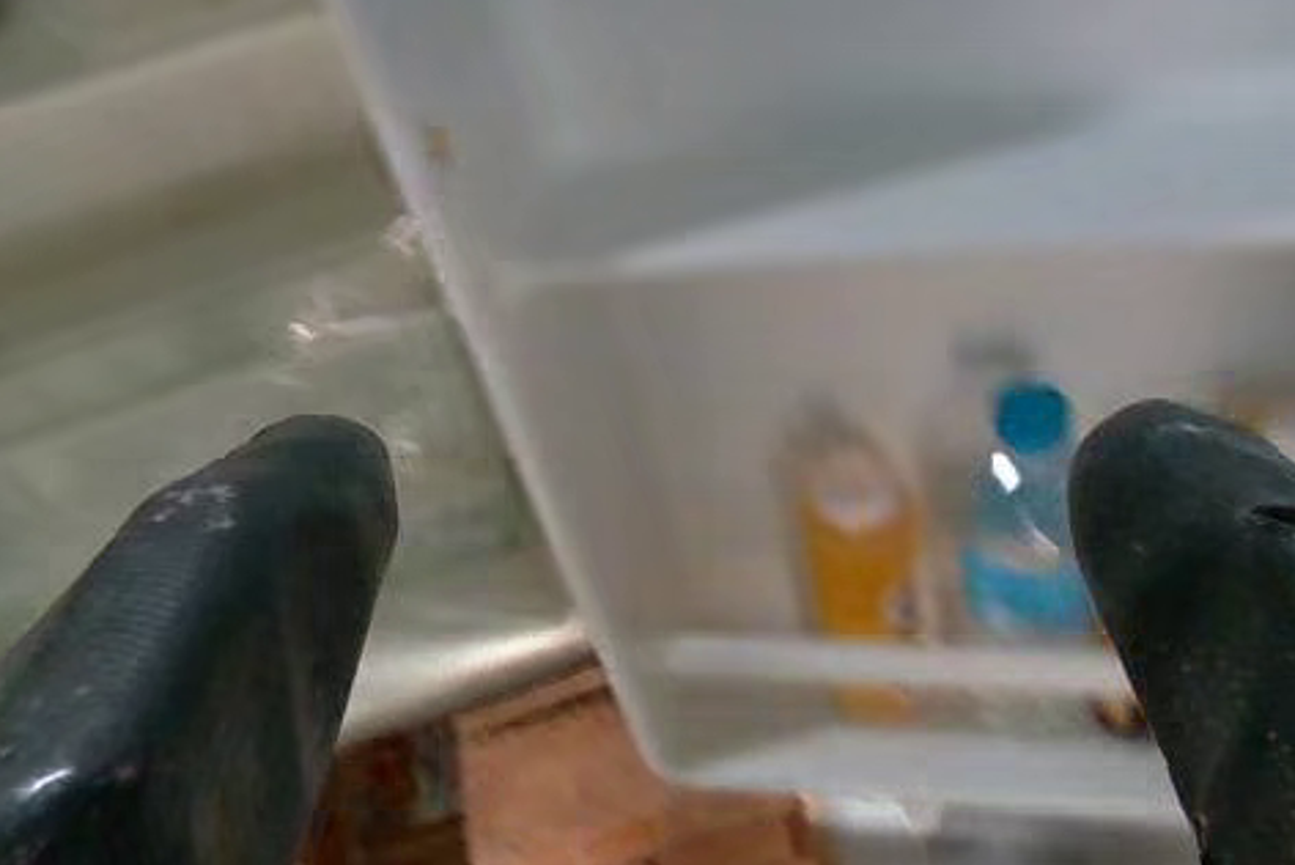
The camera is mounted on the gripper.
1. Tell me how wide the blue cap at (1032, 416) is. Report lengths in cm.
~2.8 cm
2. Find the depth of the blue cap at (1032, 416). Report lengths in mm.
~456 mm
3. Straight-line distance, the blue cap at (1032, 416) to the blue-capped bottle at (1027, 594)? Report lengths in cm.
~9.6 cm
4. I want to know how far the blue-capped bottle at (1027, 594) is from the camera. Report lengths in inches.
~19.9 in
